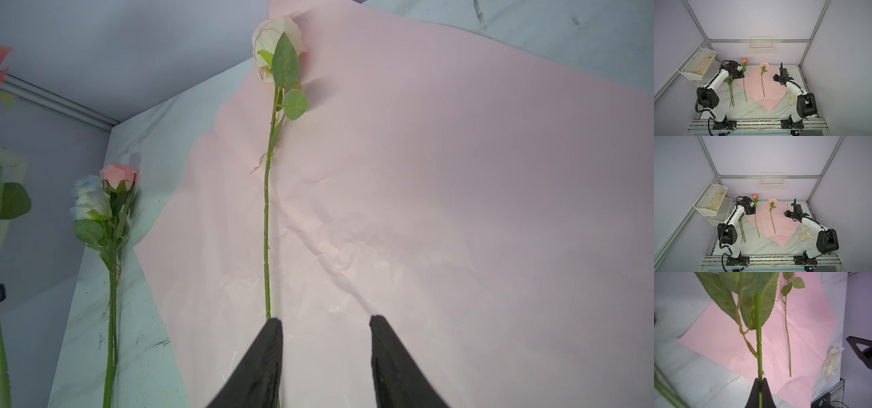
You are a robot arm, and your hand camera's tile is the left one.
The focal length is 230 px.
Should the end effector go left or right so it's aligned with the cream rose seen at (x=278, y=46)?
Left.
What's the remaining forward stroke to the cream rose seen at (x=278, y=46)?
26.8 centimetres.
